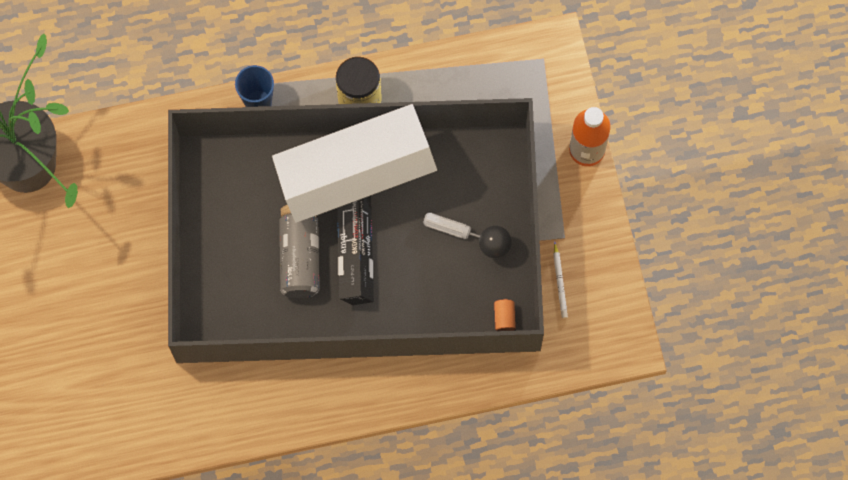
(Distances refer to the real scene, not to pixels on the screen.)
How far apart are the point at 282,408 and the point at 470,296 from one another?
0.36 metres

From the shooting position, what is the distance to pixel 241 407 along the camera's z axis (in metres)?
3.72

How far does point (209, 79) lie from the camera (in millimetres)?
4881

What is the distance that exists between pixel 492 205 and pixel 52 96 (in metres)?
1.42

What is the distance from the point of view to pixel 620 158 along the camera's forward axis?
15.834ft

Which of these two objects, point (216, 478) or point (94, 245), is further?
point (216, 478)

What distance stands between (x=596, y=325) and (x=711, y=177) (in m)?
1.14

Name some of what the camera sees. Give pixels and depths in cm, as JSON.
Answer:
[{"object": "can", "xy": [358, 81], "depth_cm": 376.3}, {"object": "jar", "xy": [298, 256], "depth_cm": 372.2}]

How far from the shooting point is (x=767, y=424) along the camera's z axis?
4.66 metres

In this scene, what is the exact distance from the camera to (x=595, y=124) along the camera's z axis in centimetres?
368.2

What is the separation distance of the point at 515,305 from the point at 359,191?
0.33m

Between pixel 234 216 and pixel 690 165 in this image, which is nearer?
pixel 234 216

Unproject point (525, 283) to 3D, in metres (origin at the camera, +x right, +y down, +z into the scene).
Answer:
(0.168, 0.072, 3.774)

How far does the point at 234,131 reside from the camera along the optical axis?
3.83m

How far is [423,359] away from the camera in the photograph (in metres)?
3.74

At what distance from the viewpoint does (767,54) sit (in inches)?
192.58

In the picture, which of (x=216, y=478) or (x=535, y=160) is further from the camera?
(x=216, y=478)

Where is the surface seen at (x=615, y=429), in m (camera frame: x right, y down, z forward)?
(0.392, 0.388, 4.660)
